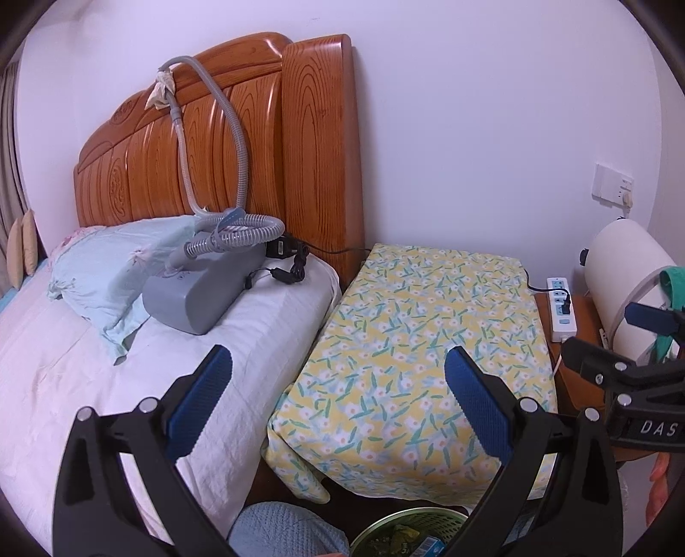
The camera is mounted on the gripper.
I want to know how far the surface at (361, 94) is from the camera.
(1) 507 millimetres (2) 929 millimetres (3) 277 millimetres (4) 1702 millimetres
1
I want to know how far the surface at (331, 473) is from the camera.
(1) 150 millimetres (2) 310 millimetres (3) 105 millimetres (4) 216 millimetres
2
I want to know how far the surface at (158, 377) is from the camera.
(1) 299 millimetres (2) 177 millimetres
1
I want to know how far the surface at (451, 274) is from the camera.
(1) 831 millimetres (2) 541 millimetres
2
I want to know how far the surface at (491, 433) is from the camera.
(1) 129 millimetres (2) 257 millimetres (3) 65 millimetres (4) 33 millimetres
3
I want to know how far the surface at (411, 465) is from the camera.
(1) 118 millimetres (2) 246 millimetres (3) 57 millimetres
2
